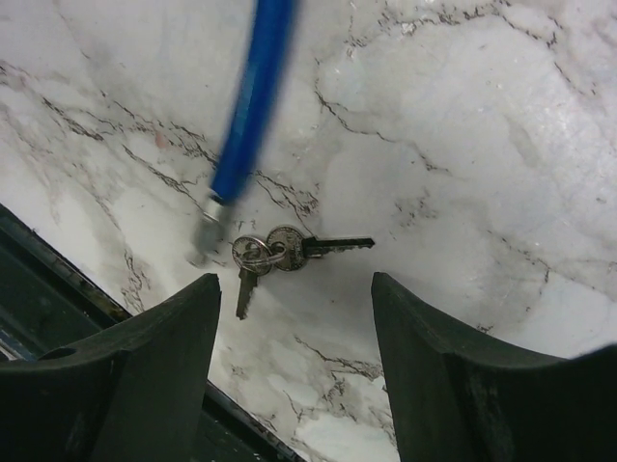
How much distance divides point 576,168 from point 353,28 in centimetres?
8.6

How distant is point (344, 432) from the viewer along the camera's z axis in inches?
7.60

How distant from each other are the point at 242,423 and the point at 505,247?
0.552 ft

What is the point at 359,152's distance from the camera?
0.452 ft

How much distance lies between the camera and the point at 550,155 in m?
0.123

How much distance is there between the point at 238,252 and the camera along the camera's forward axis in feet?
0.543

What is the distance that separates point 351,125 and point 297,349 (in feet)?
0.347

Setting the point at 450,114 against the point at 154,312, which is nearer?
the point at 154,312

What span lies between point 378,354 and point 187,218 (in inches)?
4.10

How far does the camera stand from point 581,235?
0.130 meters

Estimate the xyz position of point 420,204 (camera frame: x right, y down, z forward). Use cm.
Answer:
(4.1, -1.0, 13.9)

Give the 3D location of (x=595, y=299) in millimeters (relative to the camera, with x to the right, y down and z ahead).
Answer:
(105, 25, 137)

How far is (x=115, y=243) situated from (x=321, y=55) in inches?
5.08

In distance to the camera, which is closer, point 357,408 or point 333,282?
point 333,282

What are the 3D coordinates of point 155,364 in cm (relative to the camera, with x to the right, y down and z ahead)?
(-3.6, 3.1, 8.8)

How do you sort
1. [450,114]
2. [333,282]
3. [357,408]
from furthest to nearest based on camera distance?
[357,408]
[333,282]
[450,114]

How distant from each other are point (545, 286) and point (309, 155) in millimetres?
101

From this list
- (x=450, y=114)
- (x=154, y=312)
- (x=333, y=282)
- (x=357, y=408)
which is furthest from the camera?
(x=357, y=408)

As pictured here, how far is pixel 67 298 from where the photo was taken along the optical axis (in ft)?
0.687

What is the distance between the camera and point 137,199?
0.169 meters

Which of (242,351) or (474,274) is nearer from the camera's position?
(474,274)

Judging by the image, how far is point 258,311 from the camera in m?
0.176

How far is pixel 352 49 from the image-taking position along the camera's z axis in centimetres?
12.5
